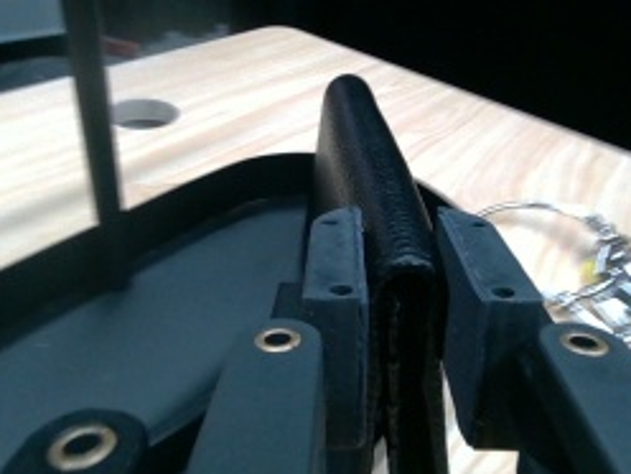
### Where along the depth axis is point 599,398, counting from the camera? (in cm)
About 5.9 centimetres

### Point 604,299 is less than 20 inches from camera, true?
Yep

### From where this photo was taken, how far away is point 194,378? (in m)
About 0.227 metres

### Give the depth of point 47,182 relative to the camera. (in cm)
About 32.7 centimetres

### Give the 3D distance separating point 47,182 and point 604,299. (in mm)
About 315 millimetres

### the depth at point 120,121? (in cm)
About 39.4 centimetres

